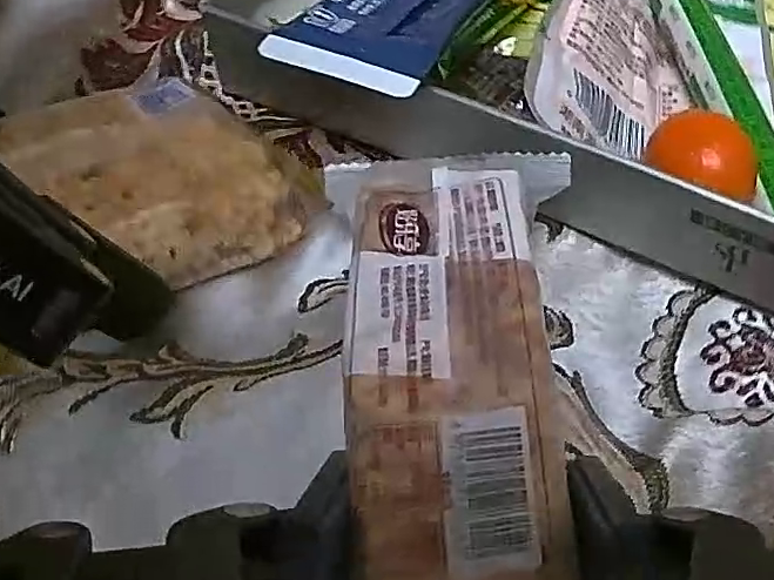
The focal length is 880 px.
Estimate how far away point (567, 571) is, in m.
0.112
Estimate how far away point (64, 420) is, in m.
0.177
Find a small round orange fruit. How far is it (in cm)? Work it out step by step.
Position in the image: (701, 148)
Edges: (657, 129), (757, 168)
Size in the image = √((757 − 657)² + (168 − 129)²) = 107 px
True size ≈ 2.9 cm
Depth = focal length × true size / size in the image = 880 × 2.9 / 107 = 23.9 cm
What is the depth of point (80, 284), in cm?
13.2
